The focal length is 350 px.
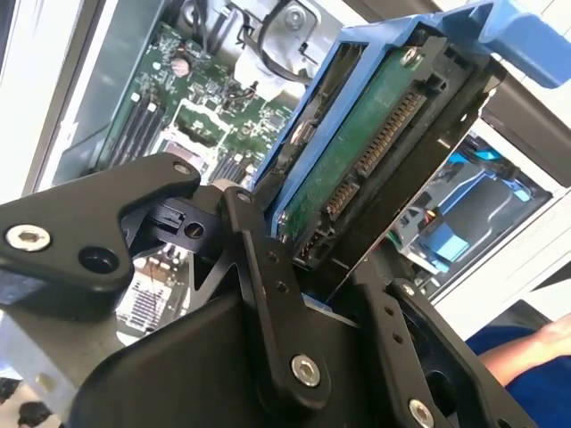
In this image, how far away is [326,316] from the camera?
95 mm

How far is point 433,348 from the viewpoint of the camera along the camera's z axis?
103 millimetres

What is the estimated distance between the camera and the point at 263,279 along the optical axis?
8.2cm

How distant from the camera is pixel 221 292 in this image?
0.10 meters

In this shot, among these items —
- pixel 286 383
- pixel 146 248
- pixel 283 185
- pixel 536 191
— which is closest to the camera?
pixel 286 383

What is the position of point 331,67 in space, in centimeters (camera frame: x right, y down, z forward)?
(2.2, -6.6, 16.2)

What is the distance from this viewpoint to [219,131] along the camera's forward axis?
1.478ft

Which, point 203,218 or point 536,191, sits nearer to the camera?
point 203,218

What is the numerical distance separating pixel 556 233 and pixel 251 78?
0.55m

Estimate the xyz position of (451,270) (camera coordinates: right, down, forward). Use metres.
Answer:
(0.184, 0.064, 0.385)

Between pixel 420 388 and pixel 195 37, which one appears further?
pixel 195 37

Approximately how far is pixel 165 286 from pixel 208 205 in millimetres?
461

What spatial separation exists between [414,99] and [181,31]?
1.285 ft

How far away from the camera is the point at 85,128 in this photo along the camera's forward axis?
0.35m

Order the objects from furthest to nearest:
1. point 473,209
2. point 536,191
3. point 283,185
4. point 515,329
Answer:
1. point 515,329
2. point 473,209
3. point 536,191
4. point 283,185

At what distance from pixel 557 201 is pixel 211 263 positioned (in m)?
0.34

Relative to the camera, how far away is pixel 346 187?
106 mm

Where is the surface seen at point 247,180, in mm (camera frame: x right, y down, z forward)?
(-50, -43, 483)

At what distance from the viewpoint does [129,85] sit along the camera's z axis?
1.386 feet

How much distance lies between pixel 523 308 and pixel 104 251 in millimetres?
1262

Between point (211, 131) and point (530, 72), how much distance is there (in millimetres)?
407

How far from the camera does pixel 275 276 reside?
0.280ft

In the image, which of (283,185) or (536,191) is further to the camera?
(536,191)
